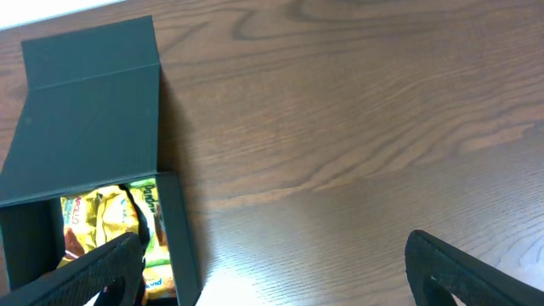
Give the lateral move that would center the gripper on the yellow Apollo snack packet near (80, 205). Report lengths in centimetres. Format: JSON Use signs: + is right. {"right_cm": -25.8}
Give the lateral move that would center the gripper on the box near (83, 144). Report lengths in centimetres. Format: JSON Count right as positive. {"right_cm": -24.1}
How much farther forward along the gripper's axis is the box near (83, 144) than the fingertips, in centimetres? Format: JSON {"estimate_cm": 25.1}
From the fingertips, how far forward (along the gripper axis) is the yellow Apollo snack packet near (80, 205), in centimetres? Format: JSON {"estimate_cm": 23.4}
